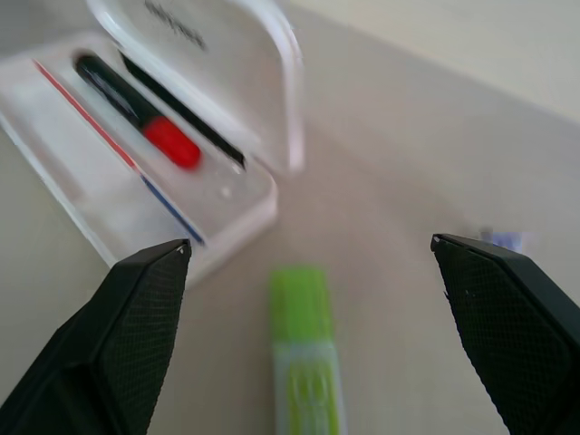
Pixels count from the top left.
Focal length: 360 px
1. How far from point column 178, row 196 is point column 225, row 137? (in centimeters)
I'd say 4.6 centimeters.
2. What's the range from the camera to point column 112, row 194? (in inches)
The depth is 8.0 inches.
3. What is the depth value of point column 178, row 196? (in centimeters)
Point column 178, row 196 sits about 19.9 centimeters away.
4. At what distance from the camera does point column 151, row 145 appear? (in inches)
8.6 inches, roughly.
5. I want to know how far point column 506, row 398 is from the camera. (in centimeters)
I'd estimate 6.9 centimeters.
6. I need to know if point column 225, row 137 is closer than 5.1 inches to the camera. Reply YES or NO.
NO
